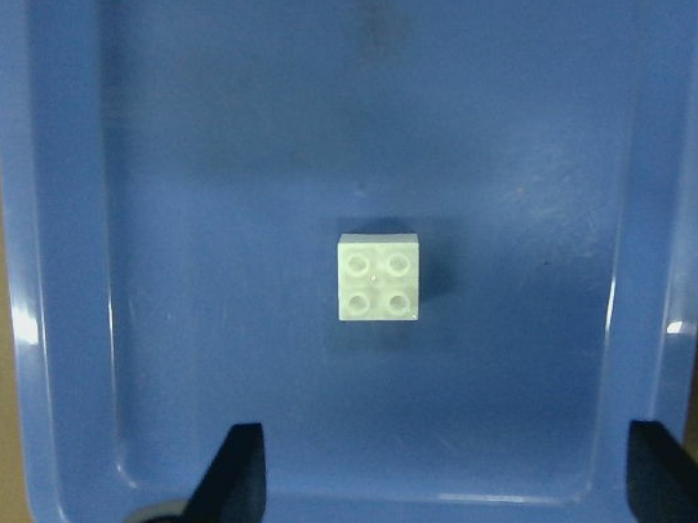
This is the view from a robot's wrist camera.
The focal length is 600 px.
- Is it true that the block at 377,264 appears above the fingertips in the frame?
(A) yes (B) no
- A
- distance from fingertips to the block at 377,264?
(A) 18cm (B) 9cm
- B
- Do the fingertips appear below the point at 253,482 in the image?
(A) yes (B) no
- B
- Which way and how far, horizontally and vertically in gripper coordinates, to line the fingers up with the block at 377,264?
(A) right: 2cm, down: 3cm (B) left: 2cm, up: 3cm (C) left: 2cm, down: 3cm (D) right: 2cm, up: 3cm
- B
